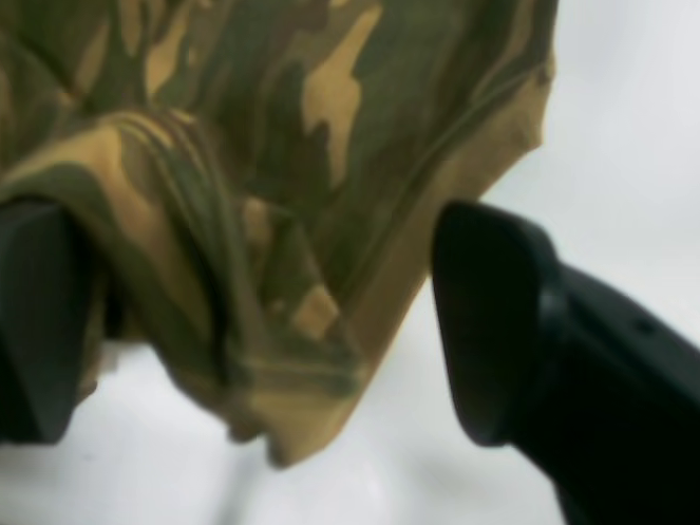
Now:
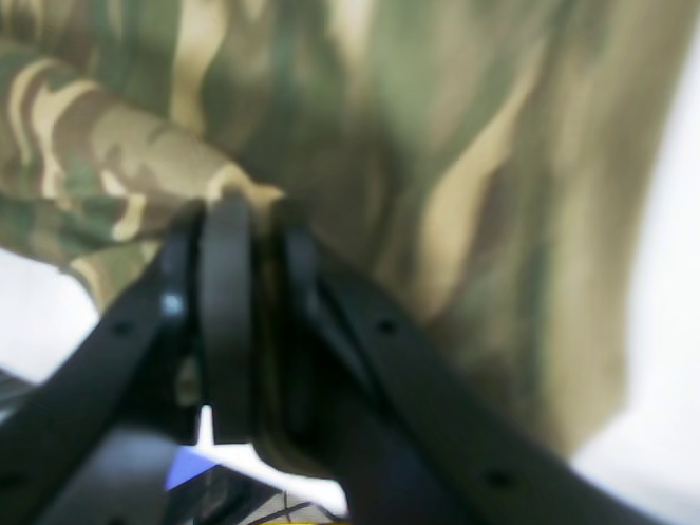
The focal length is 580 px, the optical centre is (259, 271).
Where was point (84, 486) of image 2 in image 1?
on the gripper
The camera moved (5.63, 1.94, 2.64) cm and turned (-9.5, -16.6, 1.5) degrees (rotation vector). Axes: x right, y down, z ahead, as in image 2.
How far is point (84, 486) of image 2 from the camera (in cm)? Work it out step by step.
Same point in image 1: it moves with the camera, so can't triangulate
Depth by eye ≈ 6.1 cm
